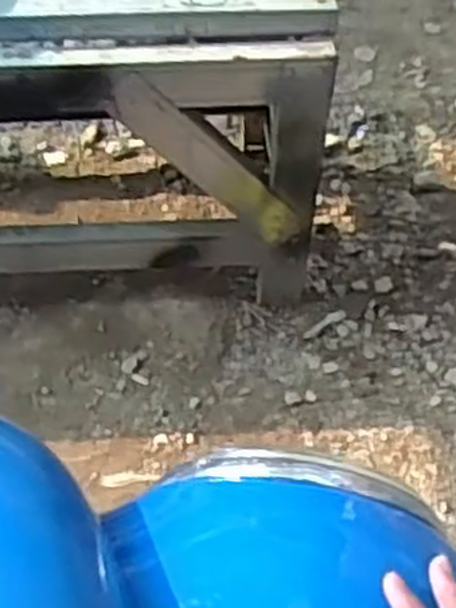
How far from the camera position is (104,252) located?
1430mm

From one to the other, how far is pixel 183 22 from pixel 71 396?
1.879ft

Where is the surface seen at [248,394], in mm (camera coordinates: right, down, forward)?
(31, 142, 1438)

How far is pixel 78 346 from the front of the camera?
1480 mm

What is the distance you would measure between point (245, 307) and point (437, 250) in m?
0.37

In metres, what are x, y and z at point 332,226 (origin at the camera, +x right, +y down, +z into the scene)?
(0.187, -0.136, 1.702)

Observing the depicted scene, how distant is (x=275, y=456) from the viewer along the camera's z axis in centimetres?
64.5

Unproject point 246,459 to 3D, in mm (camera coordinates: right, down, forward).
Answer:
(13, 109, 647)

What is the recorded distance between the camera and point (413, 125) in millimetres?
1881

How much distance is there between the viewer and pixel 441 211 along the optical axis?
5.671ft

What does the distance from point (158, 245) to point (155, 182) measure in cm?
32.6

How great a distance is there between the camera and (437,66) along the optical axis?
200.4cm

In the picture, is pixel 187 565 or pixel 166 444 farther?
pixel 166 444

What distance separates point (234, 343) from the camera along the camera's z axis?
149.6 cm

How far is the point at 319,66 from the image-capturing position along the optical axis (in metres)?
1.21

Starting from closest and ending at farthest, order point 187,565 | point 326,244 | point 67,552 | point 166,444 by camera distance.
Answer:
1. point 67,552
2. point 187,565
3. point 166,444
4. point 326,244

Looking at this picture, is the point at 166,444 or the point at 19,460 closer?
the point at 19,460

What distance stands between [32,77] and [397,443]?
725 millimetres

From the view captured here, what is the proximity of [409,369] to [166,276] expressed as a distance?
0.42m

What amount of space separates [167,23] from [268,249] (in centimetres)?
41.5

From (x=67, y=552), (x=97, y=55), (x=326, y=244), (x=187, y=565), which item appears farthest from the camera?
(x=326, y=244)

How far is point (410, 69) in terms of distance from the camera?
1.99 meters

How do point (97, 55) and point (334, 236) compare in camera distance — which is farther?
point (334, 236)
